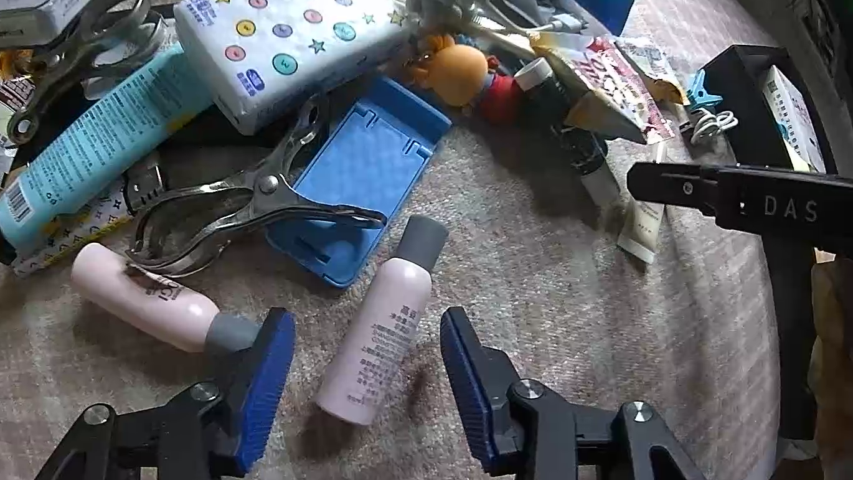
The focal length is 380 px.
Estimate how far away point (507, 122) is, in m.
0.149
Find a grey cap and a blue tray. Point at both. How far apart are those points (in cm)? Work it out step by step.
Grey cap: at (422, 241), depth: about 11.8 cm
Blue tray: at (370, 163), depth: about 12.6 cm
Difference across the image: about 3.0 cm
Depth difference = 12.6 - 11.8 = 0.8 cm
Distance = sqrt(difference across the image^2 + depth difference^2) = sqrt(3.0^2 + 0.8^2) = 3.1 cm
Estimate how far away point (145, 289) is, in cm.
9.5
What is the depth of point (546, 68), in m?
0.132
